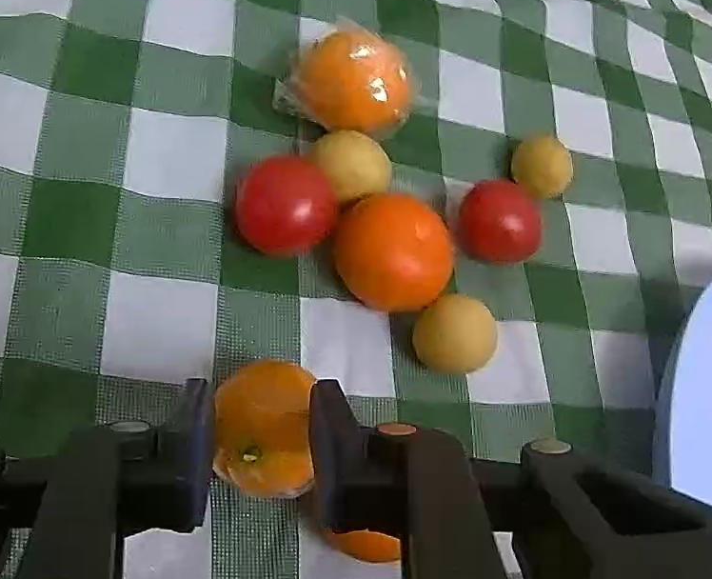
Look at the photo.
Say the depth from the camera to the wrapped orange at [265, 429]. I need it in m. Approximately 0.145 m
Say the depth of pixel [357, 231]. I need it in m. Approximately 0.219 m
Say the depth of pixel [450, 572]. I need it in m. Approximately 0.069 m
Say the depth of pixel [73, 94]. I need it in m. Approximately 0.211 m
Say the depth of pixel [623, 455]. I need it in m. Approximately 0.253 m
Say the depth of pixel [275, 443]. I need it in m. Approximately 0.145 m
